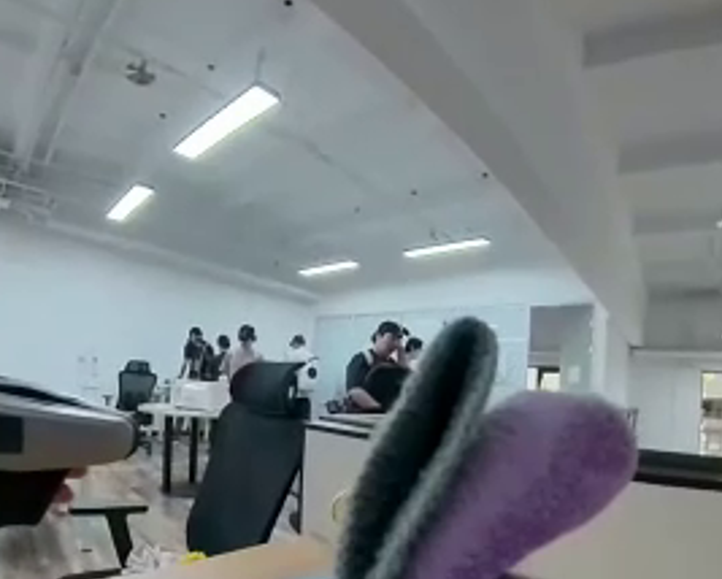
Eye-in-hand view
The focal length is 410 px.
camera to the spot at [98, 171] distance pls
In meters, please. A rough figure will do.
4.36 m

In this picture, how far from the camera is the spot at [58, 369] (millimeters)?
4297 mm

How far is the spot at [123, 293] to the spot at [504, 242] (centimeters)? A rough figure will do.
505 cm

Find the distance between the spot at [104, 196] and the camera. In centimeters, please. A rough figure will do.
487 cm

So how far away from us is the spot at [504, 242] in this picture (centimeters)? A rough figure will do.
519 cm

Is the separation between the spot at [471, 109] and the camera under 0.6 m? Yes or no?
no

